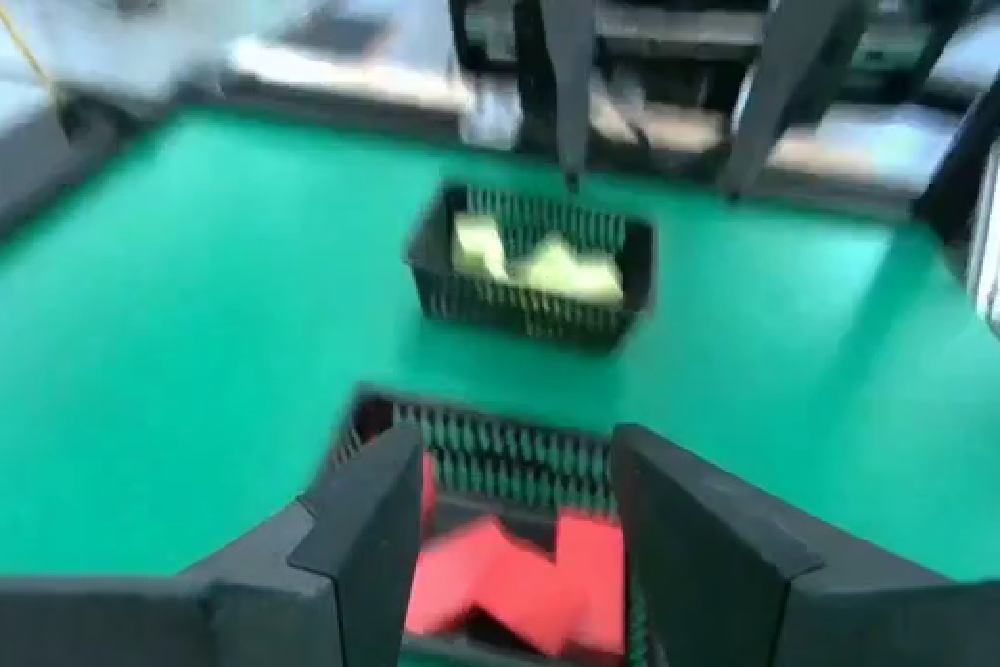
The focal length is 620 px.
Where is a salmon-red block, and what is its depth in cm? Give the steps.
Location: (527, 595)
Opposite edges: (492, 568), (575, 626)
Apparent size = sqrt((575 - 492)^2 + (626 - 568)^2) = 101 px
Real size: about 4.2 cm
Depth = focal length * real size / apparent size = 620 * 4.2 / 101 = 25.8 cm
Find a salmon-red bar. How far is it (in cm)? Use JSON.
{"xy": [589, 537], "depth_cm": 29.7}
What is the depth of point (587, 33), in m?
0.224
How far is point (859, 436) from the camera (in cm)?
38.8
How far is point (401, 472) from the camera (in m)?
0.087
